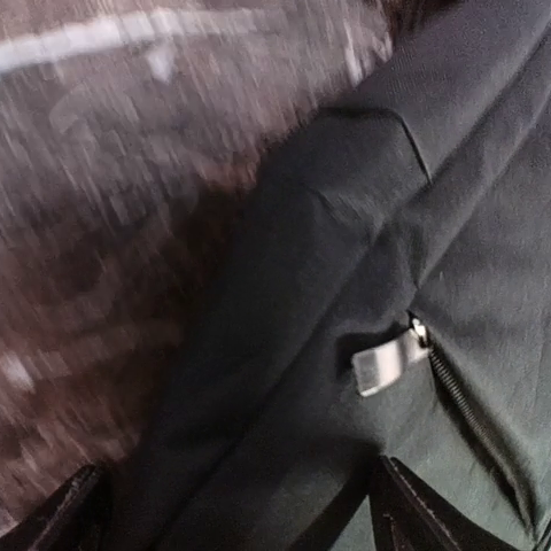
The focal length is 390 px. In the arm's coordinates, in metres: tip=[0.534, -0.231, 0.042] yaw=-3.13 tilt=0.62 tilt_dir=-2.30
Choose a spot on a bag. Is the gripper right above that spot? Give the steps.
Bag: pixel (409, 297)
Spot straight below the gripper: (241, 485)
Offset right in the image ~ 0.058 m
Offset up in the image ~ 0.047 m
Image right, in the arm's axes = (cos(yaw), sin(yaw)) = (cos(-3.13), sin(-3.13)) = (-1.000, -0.012)
Image up, in the arm's axes = (-sin(yaw), cos(yaw)) = (0.012, -1.000)
Move = offset right * image right + offset up * image up = 0.058 * (-1.000, -0.012) + 0.047 * (0.012, -1.000) = (-0.057, -0.048) m
Target = tip + move = (0.534, -0.231) + (-0.057, -0.048) = (0.477, -0.279) m
Length of the move = sqrt((-0.057)**2 + (-0.048)**2) = 0.075 m
Lined up (within 0.02 m)? 0.075 >= 0.02, so no
